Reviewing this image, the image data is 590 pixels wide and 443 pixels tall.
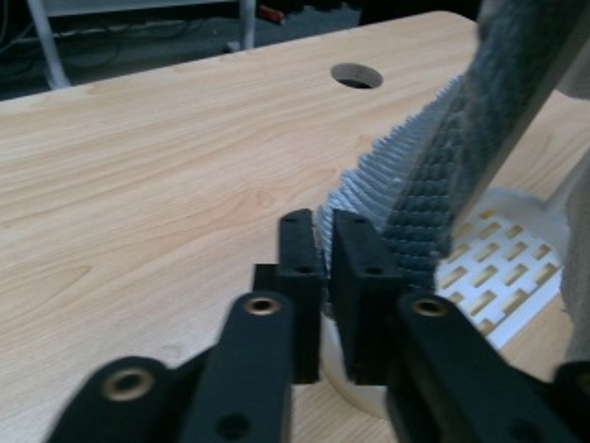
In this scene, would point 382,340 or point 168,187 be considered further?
point 168,187

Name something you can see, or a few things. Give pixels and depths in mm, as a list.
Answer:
- rack [504, 264]: 220 mm

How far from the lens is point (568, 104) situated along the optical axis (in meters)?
0.389

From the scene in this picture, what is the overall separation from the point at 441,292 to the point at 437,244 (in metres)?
0.110

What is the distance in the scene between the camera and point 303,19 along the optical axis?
2131 millimetres

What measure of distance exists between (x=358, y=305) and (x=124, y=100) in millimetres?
285

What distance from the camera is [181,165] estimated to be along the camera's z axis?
0.849 feet

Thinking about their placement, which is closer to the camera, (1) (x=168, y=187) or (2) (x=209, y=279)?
(2) (x=209, y=279)

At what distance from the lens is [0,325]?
0.171 m

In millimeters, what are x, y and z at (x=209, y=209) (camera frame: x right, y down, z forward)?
(-51, -7, 235)

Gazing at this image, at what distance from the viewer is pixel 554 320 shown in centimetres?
21.3

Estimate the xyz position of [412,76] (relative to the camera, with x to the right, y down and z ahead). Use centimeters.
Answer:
(11.2, -13.9, 38.7)

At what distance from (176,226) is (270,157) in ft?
0.281

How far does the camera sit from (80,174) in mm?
241

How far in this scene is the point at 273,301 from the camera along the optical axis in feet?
0.234

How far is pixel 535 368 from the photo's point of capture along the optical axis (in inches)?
7.58

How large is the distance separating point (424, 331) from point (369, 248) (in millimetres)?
26

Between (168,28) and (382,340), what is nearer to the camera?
(382,340)
